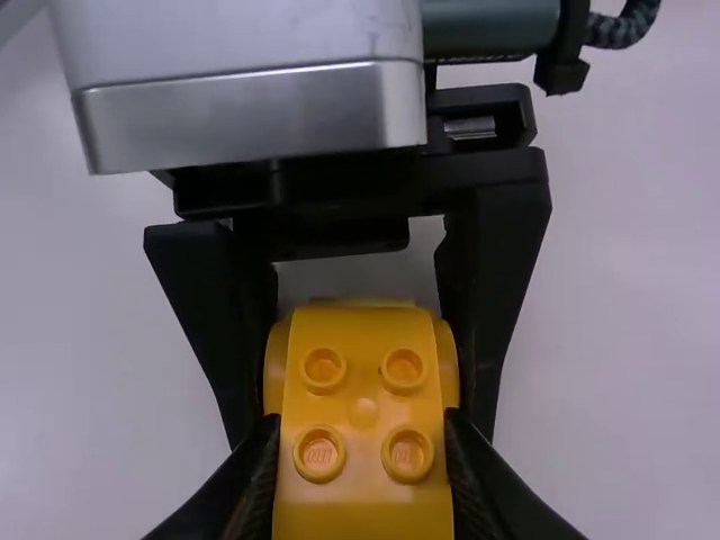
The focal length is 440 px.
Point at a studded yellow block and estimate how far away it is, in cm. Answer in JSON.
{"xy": [361, 374], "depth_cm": 9.2}
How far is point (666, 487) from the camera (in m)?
0.133
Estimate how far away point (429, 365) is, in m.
0.092
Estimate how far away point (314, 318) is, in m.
0.101
